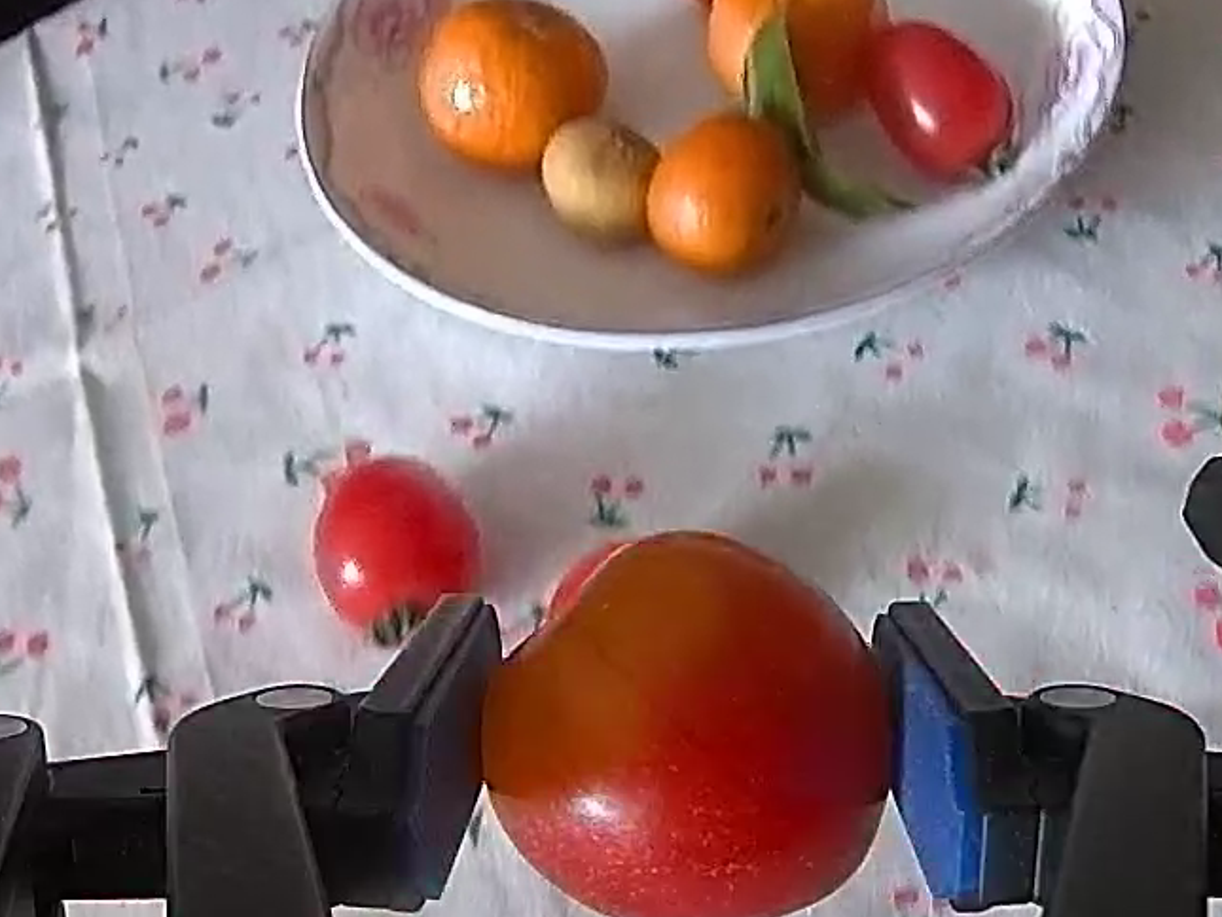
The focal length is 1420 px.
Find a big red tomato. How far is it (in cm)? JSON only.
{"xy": [688, 734], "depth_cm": 12.2}
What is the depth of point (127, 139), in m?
0.361
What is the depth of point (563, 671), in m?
0.128
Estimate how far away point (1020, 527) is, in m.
0.255
